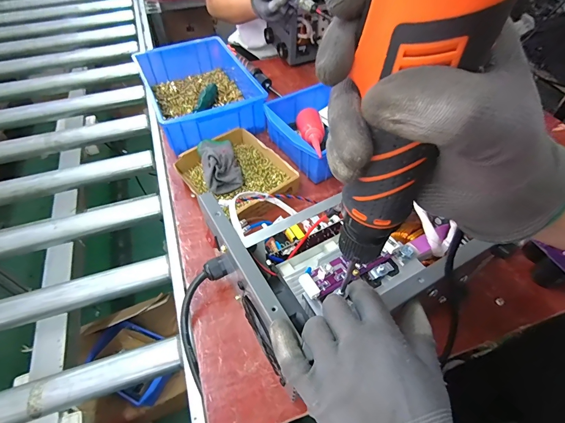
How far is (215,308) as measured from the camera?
426mm

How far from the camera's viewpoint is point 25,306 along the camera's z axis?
517 millimetres

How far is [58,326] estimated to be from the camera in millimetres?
704

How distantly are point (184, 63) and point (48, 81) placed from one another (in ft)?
1.618

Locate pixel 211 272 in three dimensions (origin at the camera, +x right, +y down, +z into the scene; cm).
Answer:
(-9.1, 7.8, 41.3)

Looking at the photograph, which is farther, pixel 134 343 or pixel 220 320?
pixel 134 343

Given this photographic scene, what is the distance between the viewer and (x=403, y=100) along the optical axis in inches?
4.28

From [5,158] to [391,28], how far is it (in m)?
0.977

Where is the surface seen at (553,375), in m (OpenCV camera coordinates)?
(0.522, 0.318, 0.622)

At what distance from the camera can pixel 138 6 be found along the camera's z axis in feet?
4.283

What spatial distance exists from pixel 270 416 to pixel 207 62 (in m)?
0.763

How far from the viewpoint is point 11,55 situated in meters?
1.094

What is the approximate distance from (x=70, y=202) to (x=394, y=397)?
3.281 feet

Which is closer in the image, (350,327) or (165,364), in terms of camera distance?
(350,327)

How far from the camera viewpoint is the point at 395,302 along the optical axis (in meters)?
0.278

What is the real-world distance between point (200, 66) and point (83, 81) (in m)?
0.457

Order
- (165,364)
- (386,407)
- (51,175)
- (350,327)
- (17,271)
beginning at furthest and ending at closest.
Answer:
1. (17,271)
2. (51,175)
3. (165,364)
4. (350,327)
5. (386,407)

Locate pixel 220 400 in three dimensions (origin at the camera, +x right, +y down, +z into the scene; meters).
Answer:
(-0.069, 0.212, 0.361)

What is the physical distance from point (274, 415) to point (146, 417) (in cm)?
92.1

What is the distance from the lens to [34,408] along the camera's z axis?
420 mm

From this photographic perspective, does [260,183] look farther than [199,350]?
Yes

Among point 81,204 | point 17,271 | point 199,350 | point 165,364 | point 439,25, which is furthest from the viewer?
point 17,271

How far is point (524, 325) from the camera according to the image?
1.362ft
